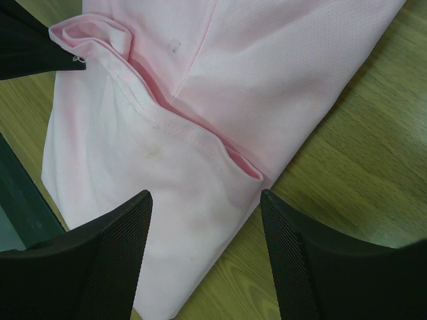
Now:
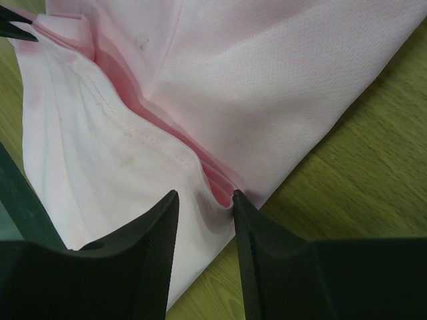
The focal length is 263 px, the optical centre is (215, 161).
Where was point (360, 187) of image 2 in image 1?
[367, 168]
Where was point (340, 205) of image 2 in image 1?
[350, 185]
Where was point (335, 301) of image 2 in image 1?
on the gripper
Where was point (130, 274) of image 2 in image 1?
on the gripper
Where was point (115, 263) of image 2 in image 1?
on the gripper
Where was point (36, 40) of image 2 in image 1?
moved
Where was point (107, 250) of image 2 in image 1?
on the gripper
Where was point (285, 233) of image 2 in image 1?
on the gripper
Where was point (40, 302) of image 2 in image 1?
on the gripper
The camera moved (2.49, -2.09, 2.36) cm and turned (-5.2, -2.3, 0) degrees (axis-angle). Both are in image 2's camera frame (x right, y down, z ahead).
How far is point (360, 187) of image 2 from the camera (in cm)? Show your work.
Match in image 1: (367, 168)
Lens distortion: small
With the camera's turn undone = (367, 168) rotated by (5.2, 2.3, 0) degrees = (382, 144)
Shift in y = 144 − 187 = -43 px
Pixels from centre = 144 − 161 = -17 px
Depth = (focal length × move down − pixels from centre × move ahead) / shift = (263 × (-2.09) − (-17) × 2.36) / (-43) = (-549.67 − (-40.12)) / (-43) = -509.55 / (-43) = 11.8 cm
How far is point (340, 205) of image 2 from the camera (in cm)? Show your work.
Match in image 1: (350, 185)
Lens distortion: small
With the camera's turn undone = (350, 185) rotated by (5.2, 2.3, 0) degrees = (363, 161)
Shift in y = 161 − 205 = -44 px
Pixels from centre = 161 − 161 = 0 px
Depth = (focal length × move down − pixels from centre × move ahead) / shift = (263 × (-2.09) − 0 × 2.36) / (-44) = (-549.67 − 0) / (-44) = -549.67 / (-44) = 12.5 cm
